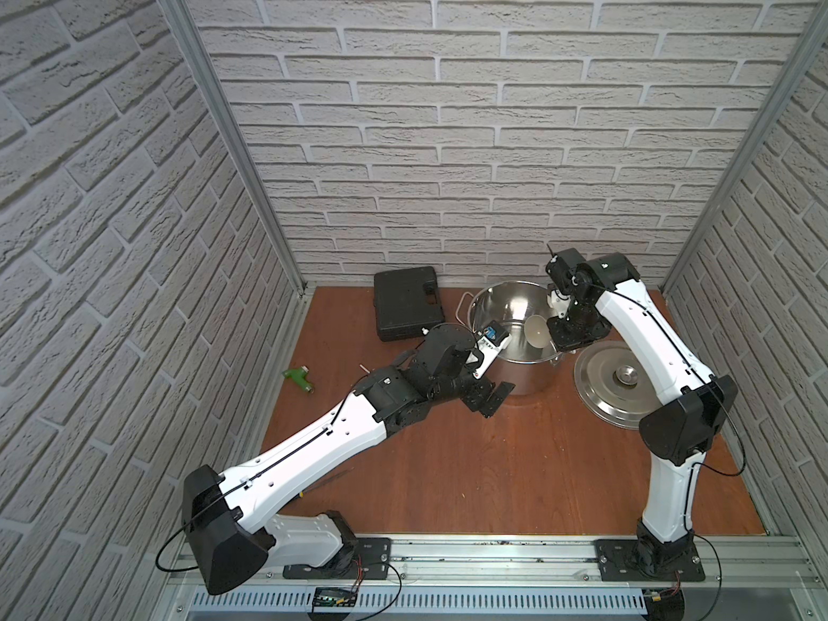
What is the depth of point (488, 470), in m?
0.87
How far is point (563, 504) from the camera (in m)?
0.83
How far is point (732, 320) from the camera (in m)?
0.97
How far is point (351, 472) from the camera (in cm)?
86.5
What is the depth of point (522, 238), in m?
1.13
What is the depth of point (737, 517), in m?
0.81
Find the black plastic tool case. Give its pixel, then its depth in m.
(399, 295), 1.149 m
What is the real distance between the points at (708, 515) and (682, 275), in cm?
69.0
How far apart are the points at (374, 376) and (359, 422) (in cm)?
6.8
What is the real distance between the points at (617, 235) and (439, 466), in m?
0.81
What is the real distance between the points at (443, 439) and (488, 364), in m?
0.37
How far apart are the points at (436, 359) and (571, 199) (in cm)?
72.5
